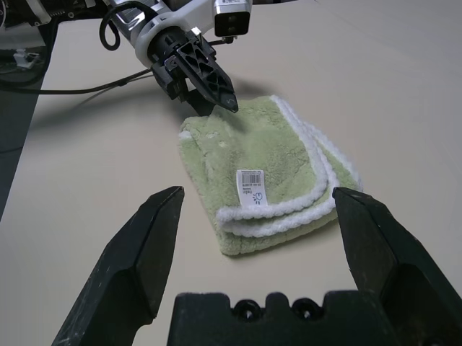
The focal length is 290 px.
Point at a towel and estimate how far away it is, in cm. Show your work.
Pixel: (267, 144)
Edge pixels: (199, 196), (329, 140)
Apparent size = sqrt((329 - 199)**2 + (196 - 140)**2) = 142 px
Physical size ~ 14.5 cm
Depth = focal length * physical size / apparent size = 290 * 14.5 / 142 = 29.6 cm
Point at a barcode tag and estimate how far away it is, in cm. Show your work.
Pixel: (250, 187)
Edge pixels: (249, 170), (253, 205)
Apparent size = sqrt((253 - 249)**2 + (205 - 170)**2) = 35 px
Physical size ~ 2.9 cm
Depth = focal length * physical size / apparent size = 290 * 2.9 / 35 = 24.0 cm
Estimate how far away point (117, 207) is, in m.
0.26
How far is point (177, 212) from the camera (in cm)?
11.7
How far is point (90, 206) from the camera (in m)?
0.26
